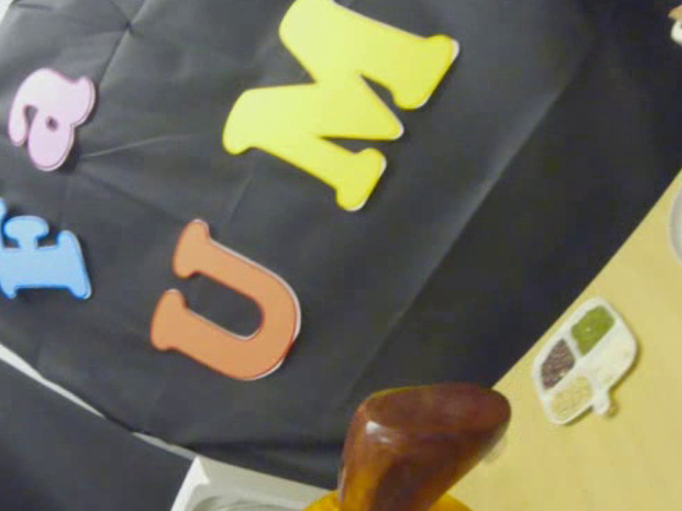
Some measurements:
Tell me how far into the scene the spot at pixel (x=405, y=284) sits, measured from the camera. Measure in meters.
0.749

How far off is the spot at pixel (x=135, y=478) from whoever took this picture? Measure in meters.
0.803

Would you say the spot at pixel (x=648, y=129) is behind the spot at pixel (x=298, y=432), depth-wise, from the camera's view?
No.

